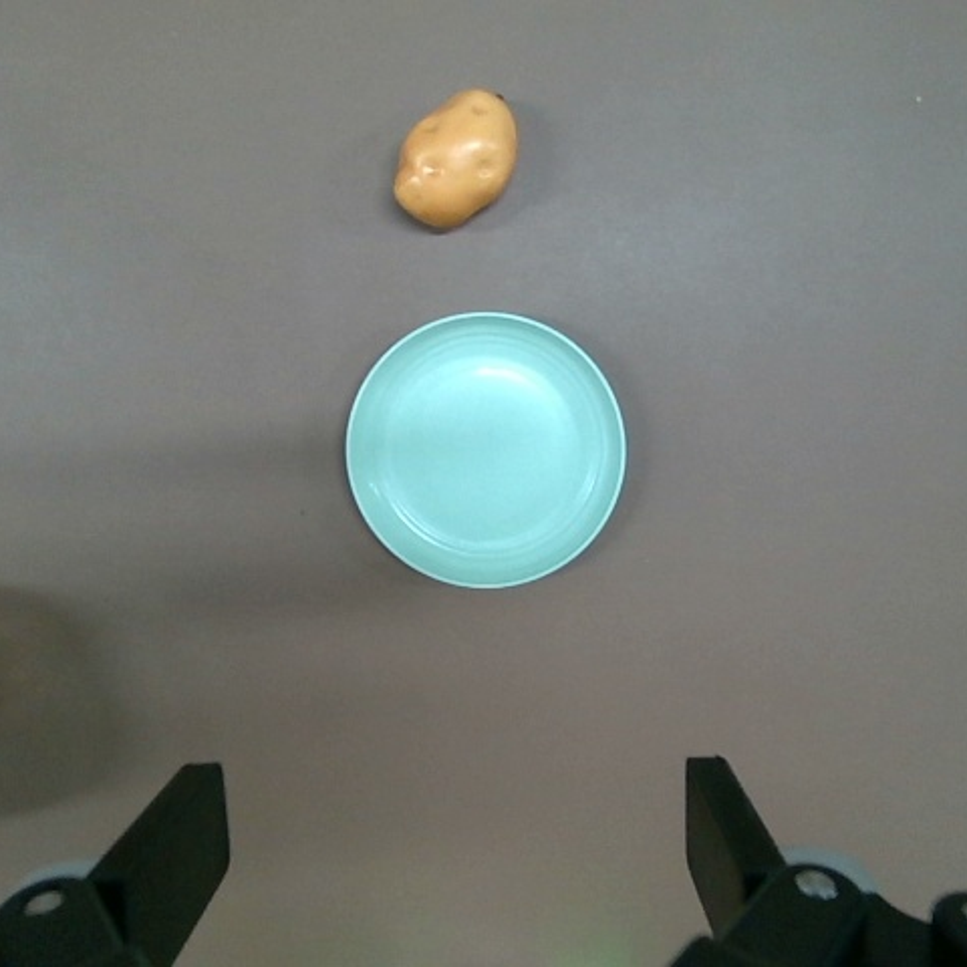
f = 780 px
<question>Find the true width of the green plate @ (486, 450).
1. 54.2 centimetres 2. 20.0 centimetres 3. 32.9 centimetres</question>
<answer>2</answer>
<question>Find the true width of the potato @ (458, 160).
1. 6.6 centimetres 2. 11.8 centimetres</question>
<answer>1</answer>
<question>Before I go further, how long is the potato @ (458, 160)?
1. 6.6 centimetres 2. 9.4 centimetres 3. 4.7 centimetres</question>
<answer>2</answer>
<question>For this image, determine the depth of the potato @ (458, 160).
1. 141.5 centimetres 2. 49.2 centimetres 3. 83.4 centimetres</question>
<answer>2</answer>
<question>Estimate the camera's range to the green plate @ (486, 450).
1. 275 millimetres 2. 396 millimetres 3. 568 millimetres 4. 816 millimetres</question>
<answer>3</answer>
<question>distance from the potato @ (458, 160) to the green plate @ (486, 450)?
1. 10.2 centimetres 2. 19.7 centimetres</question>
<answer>2</answer>
